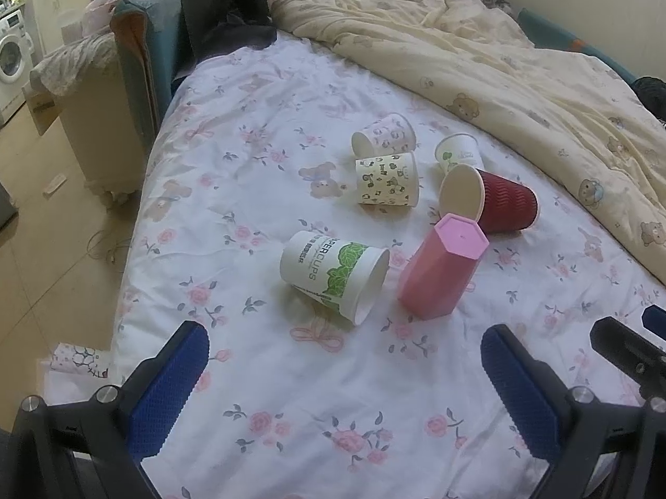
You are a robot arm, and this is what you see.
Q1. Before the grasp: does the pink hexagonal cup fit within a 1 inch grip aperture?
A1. no

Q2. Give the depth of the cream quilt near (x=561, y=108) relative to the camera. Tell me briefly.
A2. Roughly 23.4 inches from the viewpoint.

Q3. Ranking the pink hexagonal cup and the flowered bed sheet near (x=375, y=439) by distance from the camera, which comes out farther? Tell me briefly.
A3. the pink hexagonal cup

